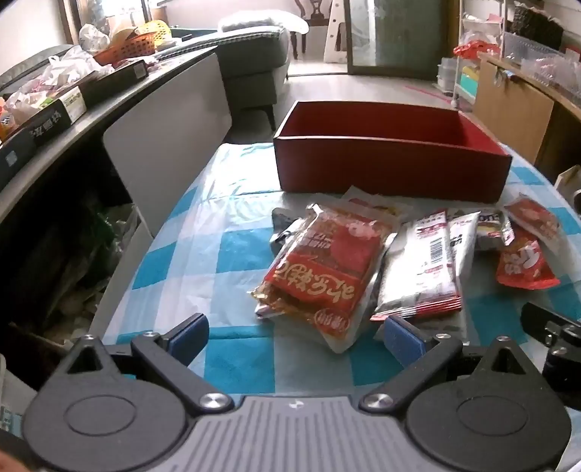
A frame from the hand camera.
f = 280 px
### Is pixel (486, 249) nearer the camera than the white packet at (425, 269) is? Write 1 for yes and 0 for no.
0

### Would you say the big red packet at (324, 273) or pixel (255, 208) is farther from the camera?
pixel (255, 208)

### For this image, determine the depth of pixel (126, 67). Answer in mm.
429

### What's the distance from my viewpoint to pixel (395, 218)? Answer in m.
0.256

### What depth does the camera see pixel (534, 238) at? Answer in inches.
8.1

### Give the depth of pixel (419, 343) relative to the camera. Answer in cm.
9.5

